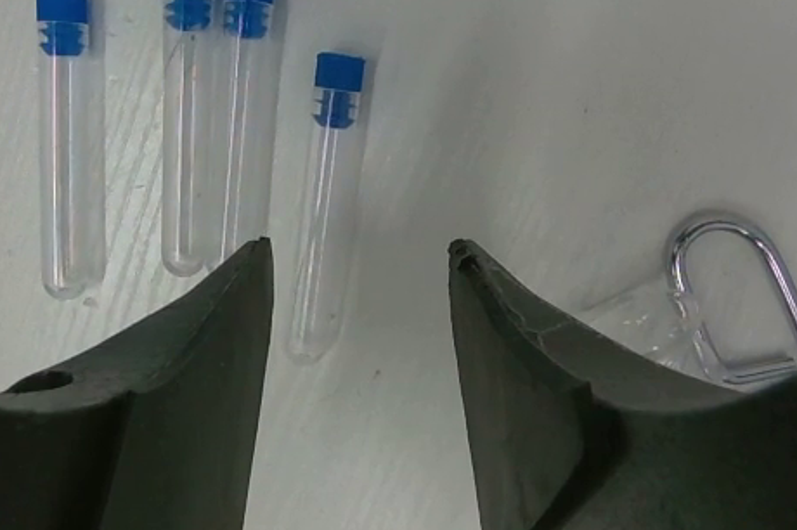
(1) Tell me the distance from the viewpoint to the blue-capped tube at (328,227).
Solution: The camera is 188 millimeters from the blue-capped tube at (328,227).
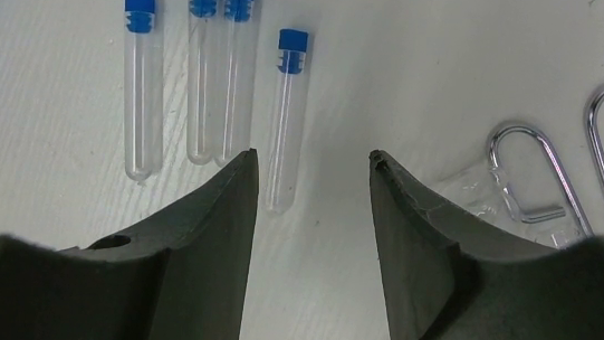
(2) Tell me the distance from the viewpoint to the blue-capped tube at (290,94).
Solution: The camera is 202 millimeters from the blue-capped tube at (290,94).
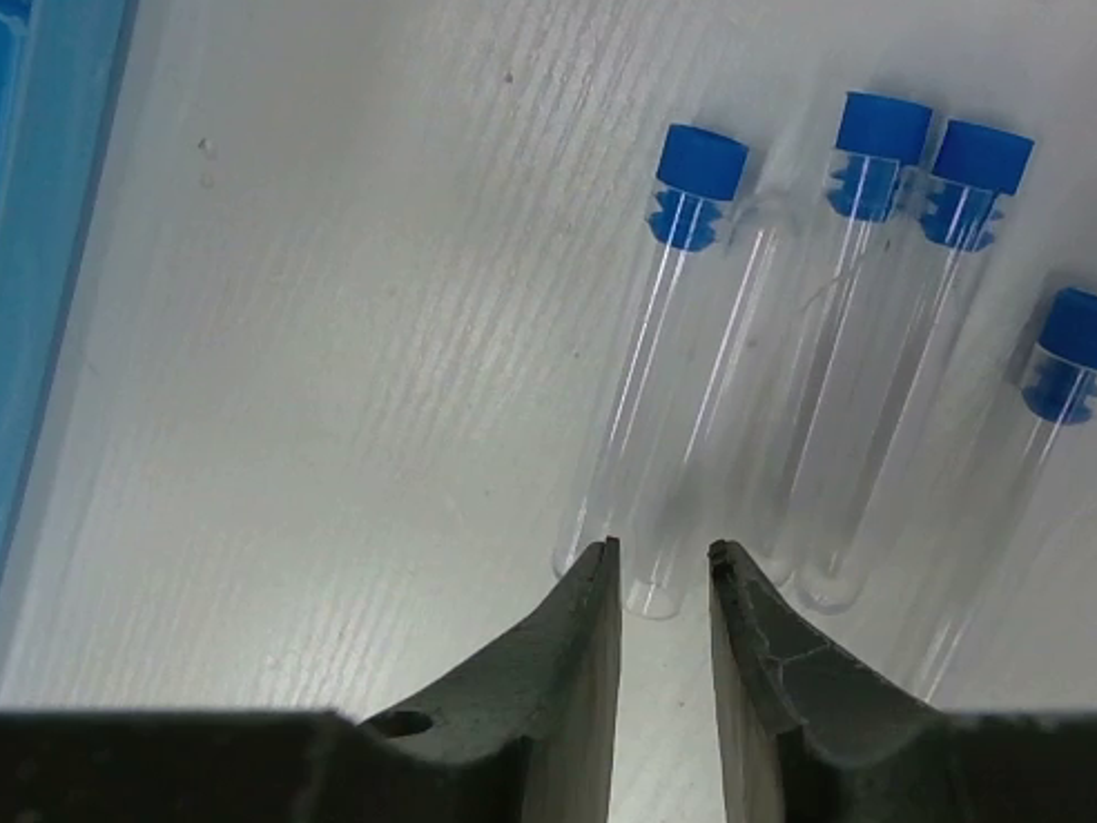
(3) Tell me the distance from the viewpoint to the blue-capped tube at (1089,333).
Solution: The camera is 129 millimeters from the blue-capped tube at (1089,333).
